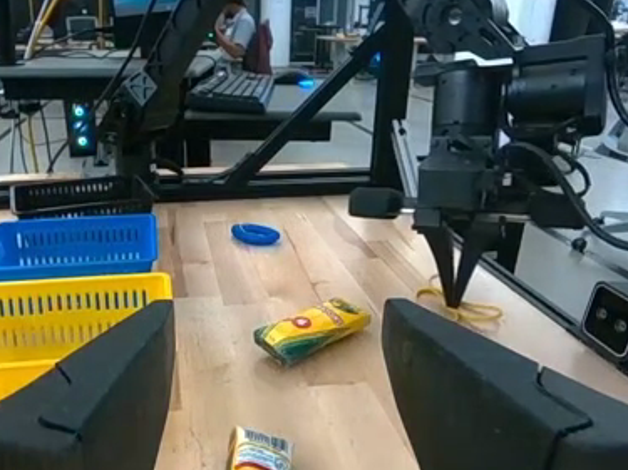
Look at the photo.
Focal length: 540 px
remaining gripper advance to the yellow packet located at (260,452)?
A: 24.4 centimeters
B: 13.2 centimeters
B: 13.2 centimeters
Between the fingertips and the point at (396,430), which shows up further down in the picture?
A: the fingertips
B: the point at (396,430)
B: the point at (396,430)
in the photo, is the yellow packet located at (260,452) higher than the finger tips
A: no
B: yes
A: no
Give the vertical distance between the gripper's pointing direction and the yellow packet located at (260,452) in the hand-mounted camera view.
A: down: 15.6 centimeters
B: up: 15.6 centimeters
A: down: 15.6 centimeters
